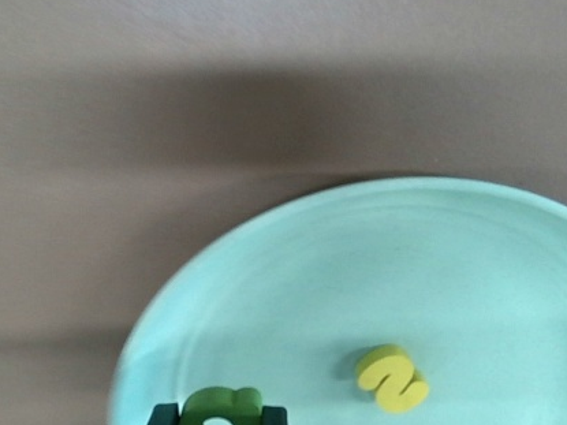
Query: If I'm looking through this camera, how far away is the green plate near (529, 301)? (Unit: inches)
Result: Around 7.2 in.
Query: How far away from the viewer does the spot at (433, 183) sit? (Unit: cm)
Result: Around 15.0 cm.
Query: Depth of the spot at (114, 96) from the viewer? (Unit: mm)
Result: Around 167 mm.
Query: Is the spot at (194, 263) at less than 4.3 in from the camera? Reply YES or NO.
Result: NO.
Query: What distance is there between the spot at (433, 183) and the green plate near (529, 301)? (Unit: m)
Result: Around 0.066 m.
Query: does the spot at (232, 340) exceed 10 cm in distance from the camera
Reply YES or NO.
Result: YES.
